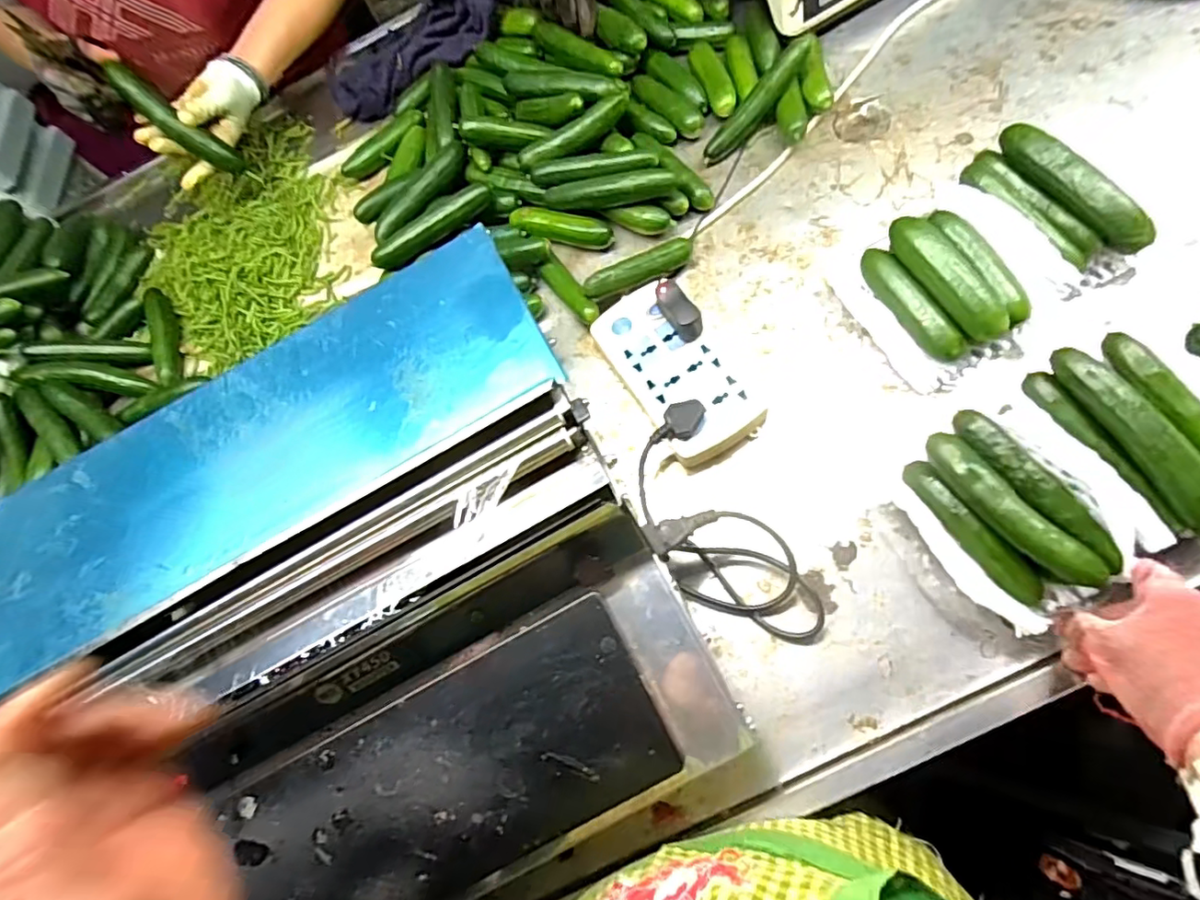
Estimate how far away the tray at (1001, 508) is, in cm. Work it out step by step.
Endpoints: (927, 439), (1083, 596)
Physical size: about 16.8 cm
Size in pixels = sqrt((1083 - 927)^2 + (596 - 439)^2) = 221 px
Focal length: about 580 px
Depth = focal length * physical size / size in pixels = 580 * 16.8 / 221 = 44.1 cm
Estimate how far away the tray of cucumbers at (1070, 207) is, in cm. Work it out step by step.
Endpoints: (1001, 132), (1151, 244)
Physical size: about 16.6 cm
Size in pixels = sqrt((1151 - 1001)^2 + (244 - 132)^2) = 187 px
Depth = focal length * physical size / size in pixels = 580 * 16.6 / 187 = 51.5 cm
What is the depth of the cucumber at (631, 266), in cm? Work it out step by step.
Endpoints: (584, 293), (693, 246)
Physical size: about 12.5 cm
Size in pixels = sqrt((693 - 584)^2 + (293 - 246)^2) = 119 px
Depth = focal length * physical size / size in pixels = 580 * 12.5 / 119 = 60.9 cm
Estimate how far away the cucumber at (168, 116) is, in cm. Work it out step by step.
Endpoints: (102, 68), (241, 173)
Physical size: about 20.7 cm
Size in pixels = sqrt((241 - 102)^2 + (173 - 68)^2) = 174 px
Depth = focal length * physical size / size in pixels = 580 * 20.7 / 174 = 69.0 cm
